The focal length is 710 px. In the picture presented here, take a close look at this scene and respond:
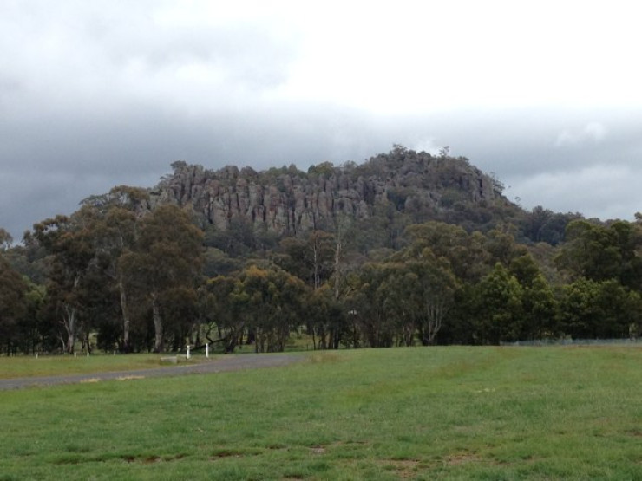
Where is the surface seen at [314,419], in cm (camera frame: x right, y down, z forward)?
(-14, 395, 1552)

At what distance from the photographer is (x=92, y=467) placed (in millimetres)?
10766

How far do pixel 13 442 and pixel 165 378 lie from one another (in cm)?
1669

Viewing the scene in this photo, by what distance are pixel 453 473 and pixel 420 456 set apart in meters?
1.37

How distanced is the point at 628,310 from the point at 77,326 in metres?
58.7

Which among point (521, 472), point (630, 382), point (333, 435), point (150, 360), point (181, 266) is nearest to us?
point (521, 472)

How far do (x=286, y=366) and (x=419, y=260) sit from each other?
43.8 m

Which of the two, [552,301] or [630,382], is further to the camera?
[552,301]

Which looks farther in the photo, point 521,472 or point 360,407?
point 360,407

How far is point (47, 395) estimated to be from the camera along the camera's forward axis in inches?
903

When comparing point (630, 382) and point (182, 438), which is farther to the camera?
point (630, 382)

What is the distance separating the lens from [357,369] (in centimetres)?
3144

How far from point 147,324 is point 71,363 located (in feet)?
114

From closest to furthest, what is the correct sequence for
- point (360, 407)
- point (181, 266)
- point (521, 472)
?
1. point (521, 472)
2. point (360, 407)
3. point (181, 266)

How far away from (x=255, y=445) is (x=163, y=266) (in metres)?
60.8

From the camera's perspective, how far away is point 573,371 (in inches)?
1093

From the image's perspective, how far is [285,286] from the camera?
257 ft

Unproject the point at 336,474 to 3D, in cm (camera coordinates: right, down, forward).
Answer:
(21, 325, 977)

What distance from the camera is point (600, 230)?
254 feet

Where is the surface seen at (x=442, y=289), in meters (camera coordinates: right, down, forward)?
(13.18, 5.35, 76.25)

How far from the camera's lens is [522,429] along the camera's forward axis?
13211 mm

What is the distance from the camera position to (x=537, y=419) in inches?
571

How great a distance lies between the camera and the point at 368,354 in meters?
47.6
